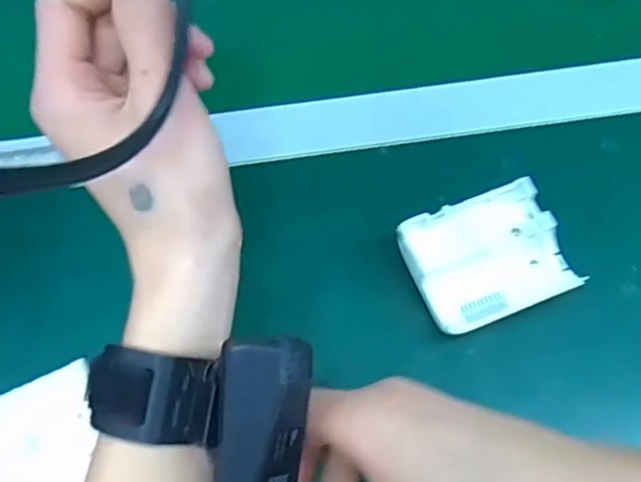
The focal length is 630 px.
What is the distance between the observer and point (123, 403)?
0.244m

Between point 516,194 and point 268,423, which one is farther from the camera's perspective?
point 516,194

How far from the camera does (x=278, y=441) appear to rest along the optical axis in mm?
240

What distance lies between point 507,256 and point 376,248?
77 mm

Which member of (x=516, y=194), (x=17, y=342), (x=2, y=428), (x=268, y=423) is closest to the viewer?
(x=268, y=423)

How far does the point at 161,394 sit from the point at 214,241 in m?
0.065

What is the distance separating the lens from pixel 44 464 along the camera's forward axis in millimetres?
322

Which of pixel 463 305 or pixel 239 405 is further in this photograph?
pixel 463 305

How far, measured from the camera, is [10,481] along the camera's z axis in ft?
1.032

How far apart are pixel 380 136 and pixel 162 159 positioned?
0.190 m

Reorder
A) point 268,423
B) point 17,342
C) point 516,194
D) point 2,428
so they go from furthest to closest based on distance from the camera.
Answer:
point 17,342 > point 516,194 > point 2,428 > point 268,423

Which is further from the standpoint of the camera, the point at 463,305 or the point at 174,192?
the point at 463,305

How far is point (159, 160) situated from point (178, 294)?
0.177 feet

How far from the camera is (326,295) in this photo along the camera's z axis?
14.61 inches

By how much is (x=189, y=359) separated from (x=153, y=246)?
1.88 inches

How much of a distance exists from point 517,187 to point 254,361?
0.195 m

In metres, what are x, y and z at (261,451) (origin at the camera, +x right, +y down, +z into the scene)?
(-0.022, 0.080, 0.238)

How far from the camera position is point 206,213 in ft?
0.835

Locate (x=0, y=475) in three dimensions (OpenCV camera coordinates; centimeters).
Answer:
(-16.0, 11.7, 31.4)

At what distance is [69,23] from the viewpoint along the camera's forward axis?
24.1 centimetres

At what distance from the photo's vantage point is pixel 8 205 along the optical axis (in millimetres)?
415

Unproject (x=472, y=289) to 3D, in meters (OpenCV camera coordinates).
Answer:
(0.084, 0.027, 0.348)

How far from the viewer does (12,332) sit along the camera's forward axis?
41.7cm
